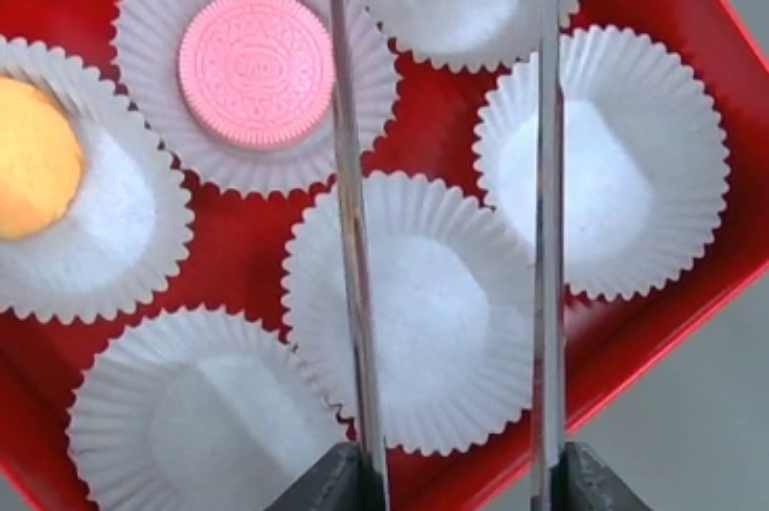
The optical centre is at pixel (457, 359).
Operator: Give me the position of the pink cookie, taking the gripper's closed fingertip point as the reference, in cm along the camera axes (x forward, y left, z up).
Robot: (8.2, 5.7, 10.6)
